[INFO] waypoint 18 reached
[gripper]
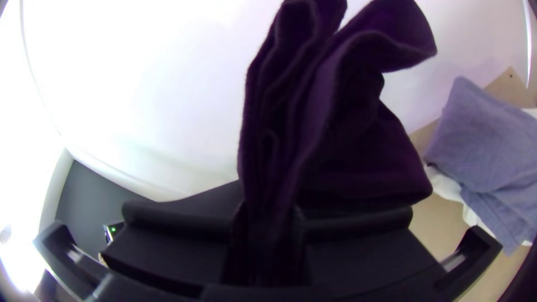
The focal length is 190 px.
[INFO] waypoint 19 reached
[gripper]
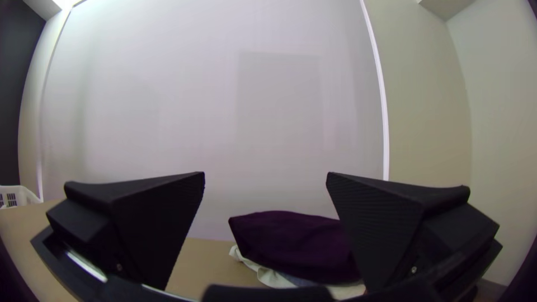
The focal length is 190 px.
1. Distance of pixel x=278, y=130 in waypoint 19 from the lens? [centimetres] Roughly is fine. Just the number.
65
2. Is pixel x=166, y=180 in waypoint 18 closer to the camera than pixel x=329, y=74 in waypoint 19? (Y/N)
N
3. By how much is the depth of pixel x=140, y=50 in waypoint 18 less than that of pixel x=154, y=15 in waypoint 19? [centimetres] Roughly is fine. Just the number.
33
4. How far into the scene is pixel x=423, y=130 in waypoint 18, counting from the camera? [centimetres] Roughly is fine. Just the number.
30
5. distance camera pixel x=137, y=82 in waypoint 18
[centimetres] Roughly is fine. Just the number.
40
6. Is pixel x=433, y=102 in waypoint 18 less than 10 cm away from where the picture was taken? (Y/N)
N
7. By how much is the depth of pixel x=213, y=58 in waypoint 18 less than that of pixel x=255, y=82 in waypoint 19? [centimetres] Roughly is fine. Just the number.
31
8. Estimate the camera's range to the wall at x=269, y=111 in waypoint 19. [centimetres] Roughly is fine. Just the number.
66
